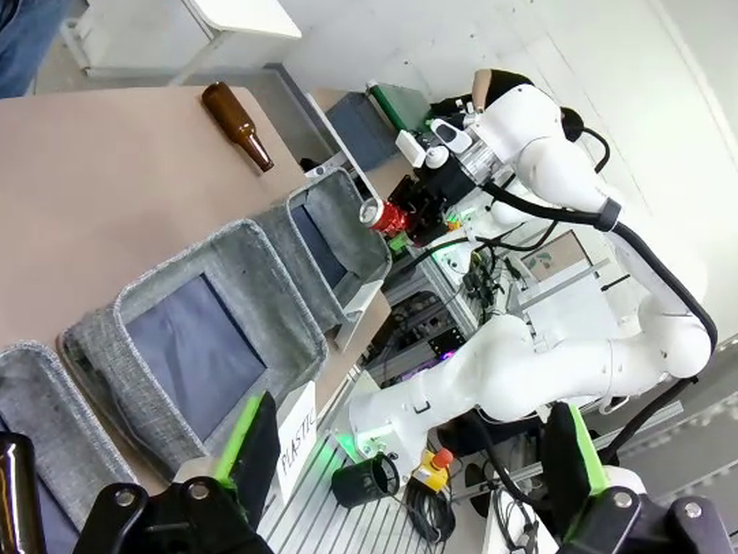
[INFO] depth margin point column 285, row 18 over point column 194, row 429: 975 millimeters
[INFO] more remote of point column 640, row 526 and point column 628, row 78: point column 628, row 78
[INFO] direct distance point column 56, row 325–point column 285, row 18: 1397 millimeters
[INFO] measured depth of point column 325, row 67: 2695 millimeters
[INFO] distance point column 325, row 67 to point column 97, row 109: 2292 millimeters
